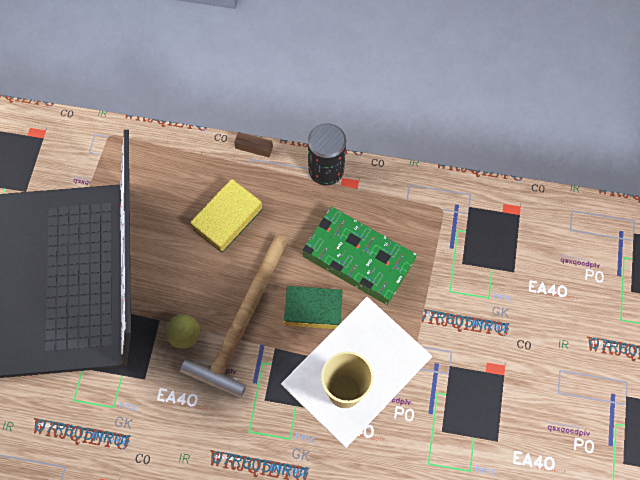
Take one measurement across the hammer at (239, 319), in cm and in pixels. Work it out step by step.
Physical size ≈ 28.4 cm
Edge pixels: (210, 385), (276, 235)
Size in pixels = √((276 − 210)² + (385 − 235)²) = 164 px
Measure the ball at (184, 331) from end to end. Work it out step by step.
Physical size ≈ 5.4 cm
Edge pixels: (166, 331), (199, 331)
Size in pixels = 199 − 166 = 33 px
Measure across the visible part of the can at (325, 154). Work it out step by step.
Physical size ≈ 6.2 cm
Edge pixels: (308, 154), (344, 154)
Size in pixels = 344 − 308 = 36 px
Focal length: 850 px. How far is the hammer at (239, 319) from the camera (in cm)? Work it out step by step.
Depth = focal length × physical size / size in pixels = 850 × 28.4 / 164 = 147.2 cm
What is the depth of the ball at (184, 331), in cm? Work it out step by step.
Depth = focal length × physical size / size in pixels = 850 × 5.4 / 33 = 139.1 cm
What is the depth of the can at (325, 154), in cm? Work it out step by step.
Depth = focal length × physical size / size in pixels = 850 × 6.2 / 36 = 146.4 cm
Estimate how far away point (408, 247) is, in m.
1.509
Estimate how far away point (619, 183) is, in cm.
233.6
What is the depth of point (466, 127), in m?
2.395
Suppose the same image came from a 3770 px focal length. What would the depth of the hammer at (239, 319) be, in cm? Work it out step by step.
Depth = focal length × physical size / size in pixels = 3770 × 28.4 / 164 = 652.9 cm
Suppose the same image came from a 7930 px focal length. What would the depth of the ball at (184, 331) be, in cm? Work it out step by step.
Depth = focal length × physical size / size in pixels = 7930 × 5.4 / 33 = 1297.6 cm
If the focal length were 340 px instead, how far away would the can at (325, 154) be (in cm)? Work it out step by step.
Depth = focal length × physical size / size in pixels = 340 × 6.2 / 36 = 58.6 cm
